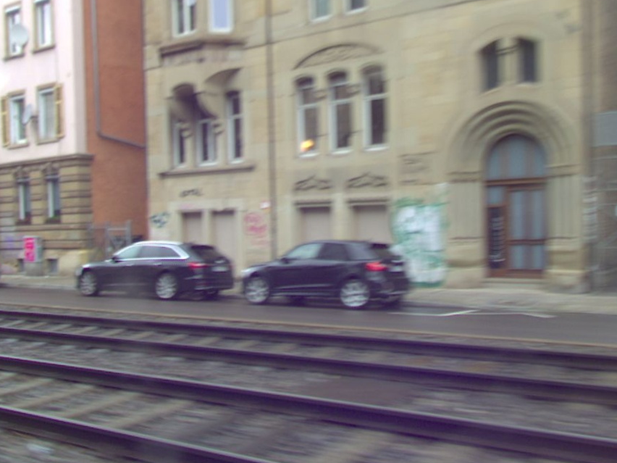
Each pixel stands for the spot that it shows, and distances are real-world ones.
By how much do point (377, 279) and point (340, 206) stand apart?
16.7 feet

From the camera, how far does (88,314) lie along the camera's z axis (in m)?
11.5

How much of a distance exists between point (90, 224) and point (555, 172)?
53.7 feet

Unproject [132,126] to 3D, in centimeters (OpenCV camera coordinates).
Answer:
(-691, -402, 2795)

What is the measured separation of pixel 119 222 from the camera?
24.8 m

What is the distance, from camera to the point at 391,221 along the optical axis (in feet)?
62.1

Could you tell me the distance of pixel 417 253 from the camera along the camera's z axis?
1840cm

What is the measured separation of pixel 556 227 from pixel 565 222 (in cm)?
30

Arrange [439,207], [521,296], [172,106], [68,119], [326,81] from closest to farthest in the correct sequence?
[521,296] < [439,207] < [326,81] < [172,106] < [68,119]

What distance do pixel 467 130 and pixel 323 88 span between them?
13.7ft

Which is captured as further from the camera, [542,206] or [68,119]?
[68,119]

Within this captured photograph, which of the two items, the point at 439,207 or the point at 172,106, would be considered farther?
the point at 172,106

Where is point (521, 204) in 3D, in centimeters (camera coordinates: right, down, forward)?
(503, -62, 1762)

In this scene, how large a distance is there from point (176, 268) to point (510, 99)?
880 centimetres

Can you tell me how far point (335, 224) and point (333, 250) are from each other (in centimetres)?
428

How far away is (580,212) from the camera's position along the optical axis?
16.3 metres

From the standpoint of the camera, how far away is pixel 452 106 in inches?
700

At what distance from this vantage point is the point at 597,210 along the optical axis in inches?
649

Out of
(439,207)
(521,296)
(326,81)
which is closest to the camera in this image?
(521,296)

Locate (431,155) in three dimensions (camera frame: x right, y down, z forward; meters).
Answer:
(3.00, -1.82, 18.14)

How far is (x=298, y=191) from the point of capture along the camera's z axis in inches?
800

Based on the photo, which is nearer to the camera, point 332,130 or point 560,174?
point 560,174

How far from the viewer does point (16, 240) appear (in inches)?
1097
